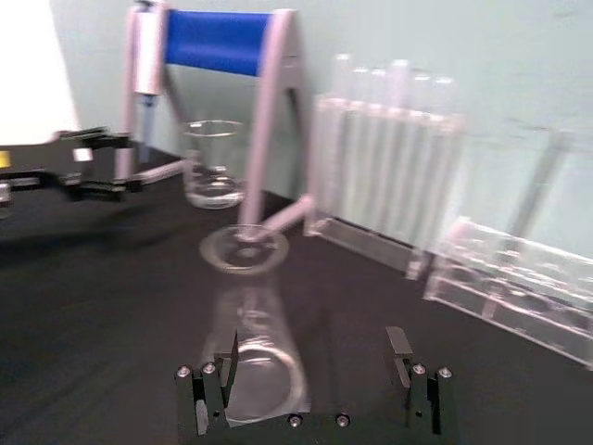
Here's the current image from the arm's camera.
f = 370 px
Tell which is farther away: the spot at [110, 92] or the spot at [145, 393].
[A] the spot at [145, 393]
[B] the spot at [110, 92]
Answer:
B
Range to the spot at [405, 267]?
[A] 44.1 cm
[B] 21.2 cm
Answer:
A
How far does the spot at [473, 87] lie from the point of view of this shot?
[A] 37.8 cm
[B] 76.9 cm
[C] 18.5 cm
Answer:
A
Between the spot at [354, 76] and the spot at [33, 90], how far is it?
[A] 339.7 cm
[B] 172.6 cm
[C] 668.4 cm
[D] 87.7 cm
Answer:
D
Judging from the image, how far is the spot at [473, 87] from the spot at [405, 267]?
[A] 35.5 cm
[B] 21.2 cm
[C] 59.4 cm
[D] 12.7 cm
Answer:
B
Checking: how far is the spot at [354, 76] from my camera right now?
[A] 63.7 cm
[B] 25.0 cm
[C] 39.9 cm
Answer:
C
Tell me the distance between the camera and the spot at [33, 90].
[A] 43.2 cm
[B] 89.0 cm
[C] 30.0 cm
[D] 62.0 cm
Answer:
B
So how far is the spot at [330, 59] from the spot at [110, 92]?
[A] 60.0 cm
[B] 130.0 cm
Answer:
A
